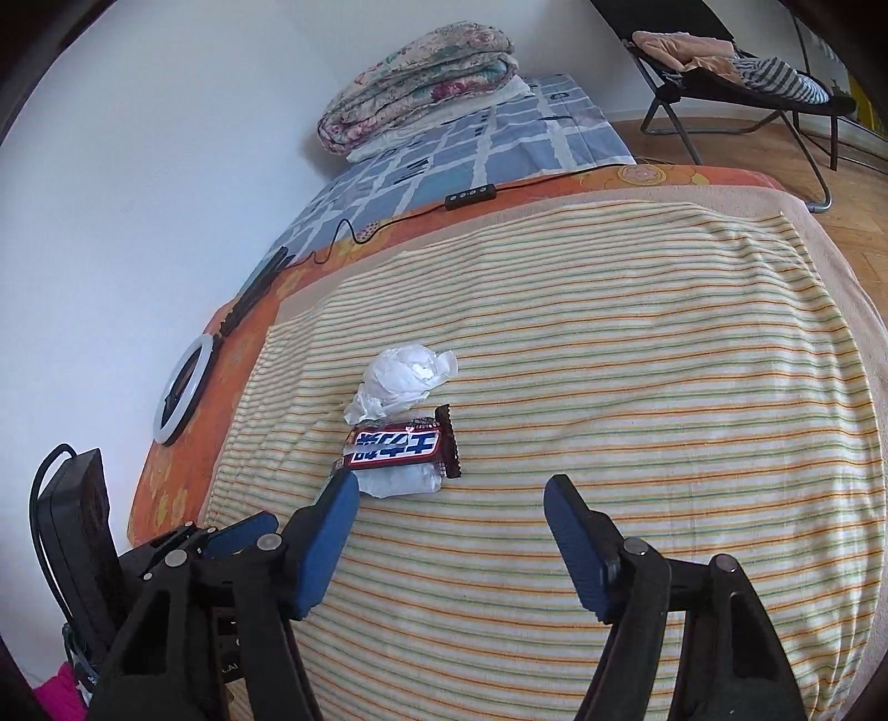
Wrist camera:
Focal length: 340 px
### ok so the remote and the puffy white plastic bag near (399, 379), which one is further away from the camera in this shot
The remote, I'd say.

### How far should the jaws open to grab the puffy white plastic bag near (399, 379)?
I'd say 4.1 centimetres.

